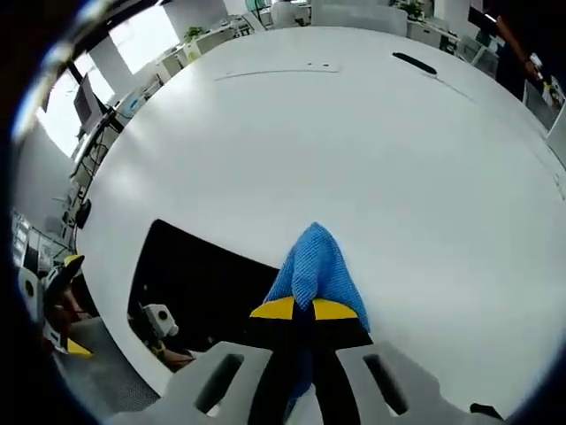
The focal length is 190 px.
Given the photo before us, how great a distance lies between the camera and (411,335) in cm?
10.4

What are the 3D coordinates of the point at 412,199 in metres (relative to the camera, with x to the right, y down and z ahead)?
(0.113, -0.014, 0.148)

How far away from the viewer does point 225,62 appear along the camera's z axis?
1.259ft

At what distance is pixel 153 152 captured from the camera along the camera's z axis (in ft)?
0.847

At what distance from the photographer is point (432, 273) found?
120mm

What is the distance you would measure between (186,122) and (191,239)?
0.773 ft

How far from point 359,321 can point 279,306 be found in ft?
0.136

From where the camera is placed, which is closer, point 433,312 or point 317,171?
point 433,312

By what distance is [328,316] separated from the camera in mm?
80

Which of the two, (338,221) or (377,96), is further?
(377,96)

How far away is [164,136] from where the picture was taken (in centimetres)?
27.0

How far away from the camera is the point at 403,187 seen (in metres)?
0.154

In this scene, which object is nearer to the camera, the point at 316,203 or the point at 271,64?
the point at 316,203

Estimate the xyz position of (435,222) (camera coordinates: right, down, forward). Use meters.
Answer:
(0.134, 0.008, 0.136)

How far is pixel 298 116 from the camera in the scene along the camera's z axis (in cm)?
21.4

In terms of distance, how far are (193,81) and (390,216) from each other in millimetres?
577

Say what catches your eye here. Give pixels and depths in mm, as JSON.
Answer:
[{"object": "blue cleaning cloth", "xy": [314, 270], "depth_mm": 102}]

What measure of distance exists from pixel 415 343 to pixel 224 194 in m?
0.231
